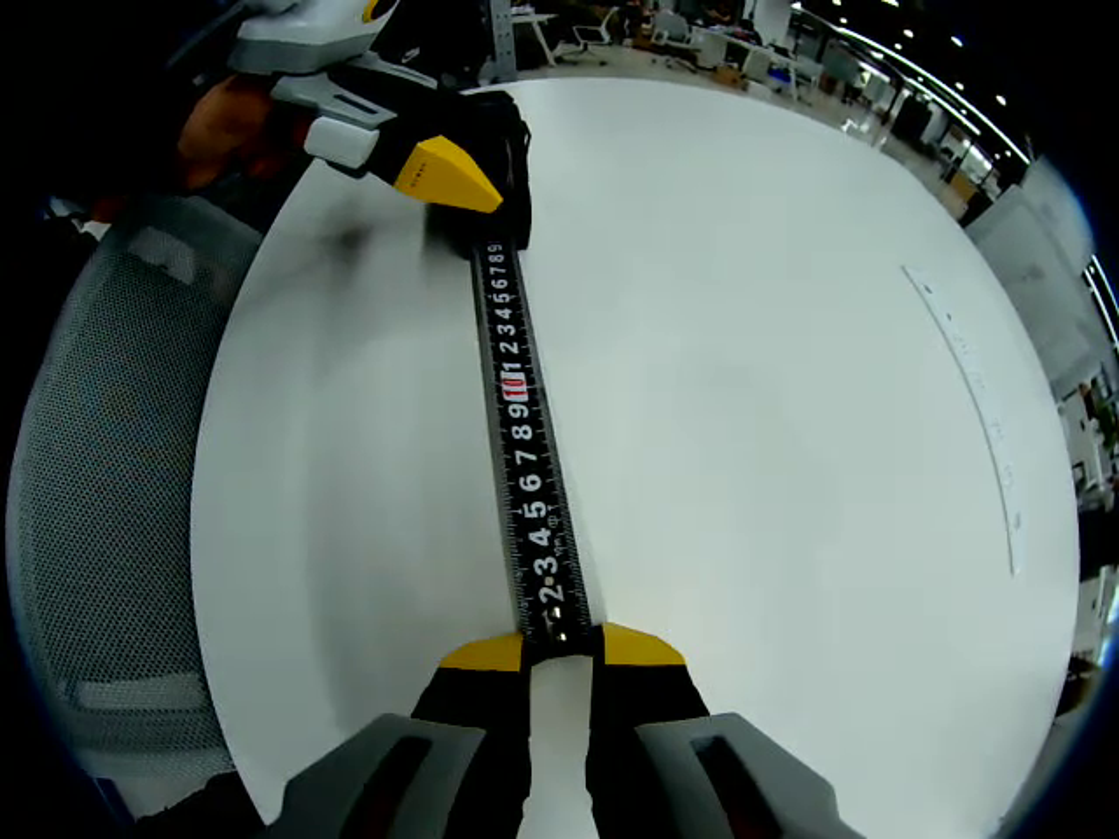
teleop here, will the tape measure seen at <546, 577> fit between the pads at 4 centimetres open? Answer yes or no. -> Yes
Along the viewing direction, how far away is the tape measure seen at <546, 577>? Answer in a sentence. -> Relative to the camera, the tape measure seen at <546, 577> sits at a depth of 11.1 centimetres.
